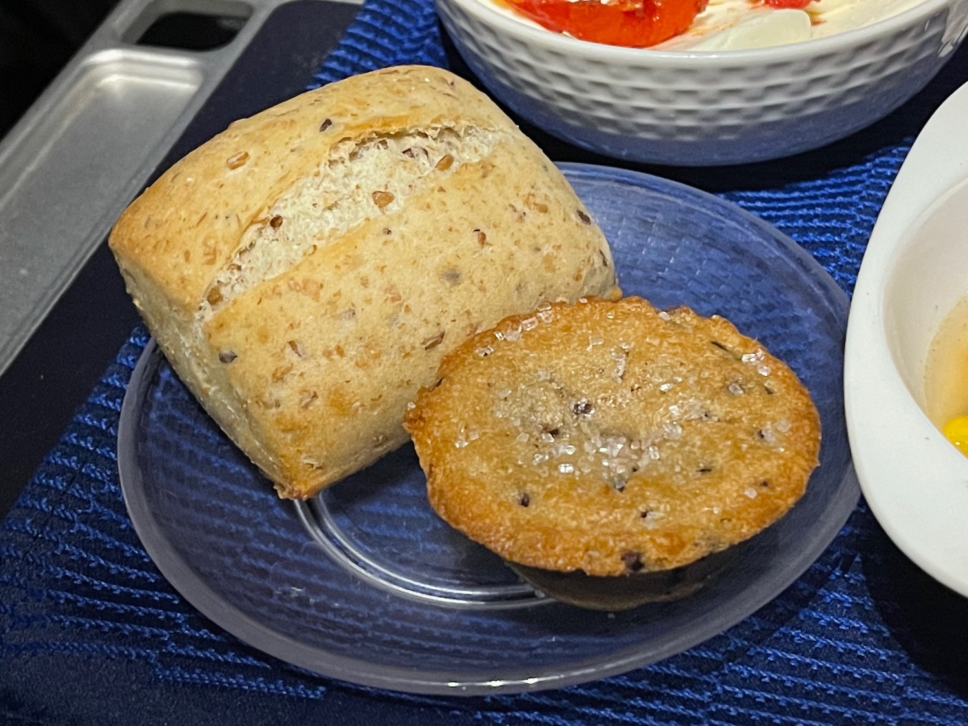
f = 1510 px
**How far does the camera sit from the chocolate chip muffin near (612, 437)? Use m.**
0.285 m

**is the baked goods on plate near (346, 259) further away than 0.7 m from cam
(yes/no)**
no

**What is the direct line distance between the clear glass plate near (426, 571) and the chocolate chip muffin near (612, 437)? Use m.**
0.049 m

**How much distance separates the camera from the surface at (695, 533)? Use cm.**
26.7 cm

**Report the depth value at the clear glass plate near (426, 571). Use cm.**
30.4 cm

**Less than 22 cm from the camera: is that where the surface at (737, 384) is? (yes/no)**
no

